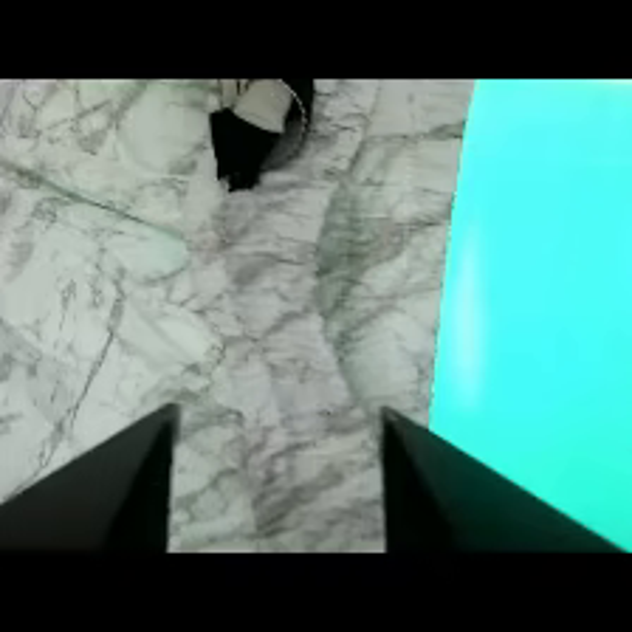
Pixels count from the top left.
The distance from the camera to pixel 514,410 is 0.219 metres.
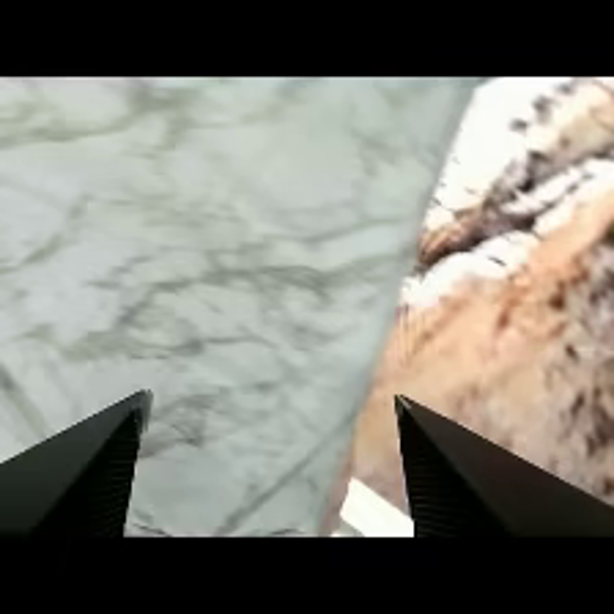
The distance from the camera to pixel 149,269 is 0.259 metres.
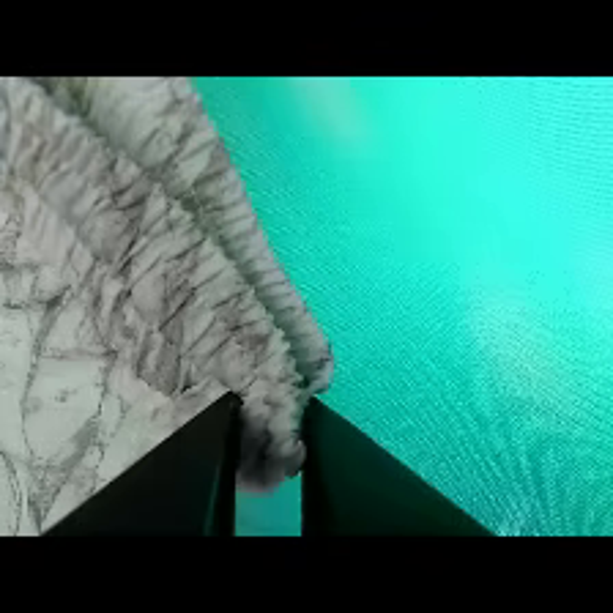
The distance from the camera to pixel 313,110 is 0.139 metres.
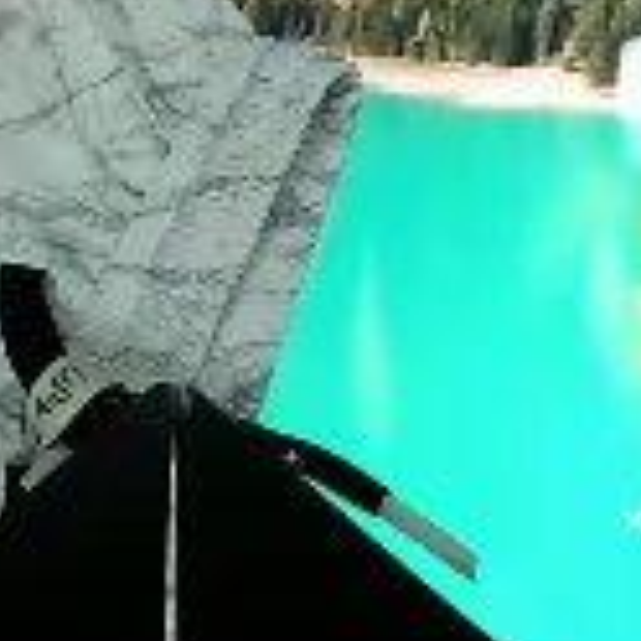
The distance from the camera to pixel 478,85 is 0.427 metres.
